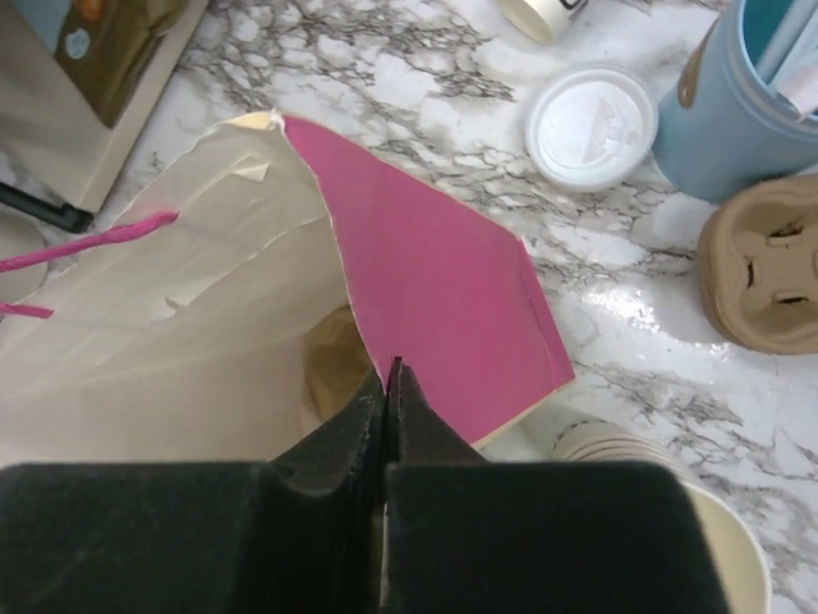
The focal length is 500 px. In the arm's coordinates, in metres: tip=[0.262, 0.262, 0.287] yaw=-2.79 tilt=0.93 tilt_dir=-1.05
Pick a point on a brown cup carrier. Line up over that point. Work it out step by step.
Brown cup carrier: at (759, 239)
Going straight down, the gripper lands at: (476, 347)
Error right in the picture ≈ 0.195 m
Error up in the picture ≈ 0.073 m
Picture right, in the arm's axes = (cos(yaw), sin(yaw)) = (cos(-2.79), sin(-2.79)) = (-0.939, -0.344)
Picture up, in the arm's axes = (-sin(yaw), cos(yaw)) = (0.344, -0.939)
Move = error right · picture right + error up · picture up = 0.195 · (-0.939, -0.344) + 0.073 · (0.344, -0.939) = (-0.158, -0.136) m
Goal = tip + move = (0.262, 0.262) + (-0.158, -0.136) = (0.104, 0.126) m
Length of the move = √((-0.158)² + (-0.136)²) = 0.208 m
Lined up before the move (within 0.02 m)? 0.208 ≥ 0.02, so no
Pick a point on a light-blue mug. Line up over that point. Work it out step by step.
Light-blue mug: at (729, 137)
Going straight down, the gripper lands at: (476, 347)
Error right in the picture ≈ 0.156 m
Error up in the picture ≈ 0.124 m
Picture right, in the arm's axes = (cos(yaw), sin(yaw)) = (cos(-2.79), sin(-2.79)) = (-0.939, -0.344)
Picture up, in the arm's axes = (-sin(yaw), cos(yaw)) = (0.344, -0.939)
Move = error right · picture right + error up · picture up = 0.156 · (-0.939, -0.344) + 0.124 · (0.344, -0.939) = (-0.104, -0.170) m
Goal = tip + move = (0.262, 0.262) + (-0.104, -0.170) = (0.158, 0.092) m
Length of the move = √((-0.104)² + (-0.170)²) = 0.199 m
Lined up before the move (within 0.02 m)? 0.199 ≥ 0.02, so no
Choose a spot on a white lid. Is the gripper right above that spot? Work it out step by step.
White lid: at (594, 118)
Going straight down, the gripper lands at: (476, 347)
Error right in the picture ≈ 0.094 m
Error up in the picture ≈ 0.173 m
Picture right, in the arm's axes = (cos(yaw), sin(yaw)) = (cos(-2.79), sin(-2.79)) = (-0.939, -0.344)
Picture up, in the arm's axes = (-sin(yaw), cos(yaw)) = (0.344, -0.939)
Move = error right · picture right + error up · picture up = 0.094 · (-0.939, -0.344) + 0.173 · (0.344, -0.939) = (-0.029, -0.195) m
Goal = tip + move = (0.262, 0.262) + (-0.029, -0.195) = (0.233, 0.067) m
Length of the move = √((-0.029)² + (-0.195)²) = 0.197 m
Lined up (within 0.02 m)? 0.197 ≥ 0.02, so no
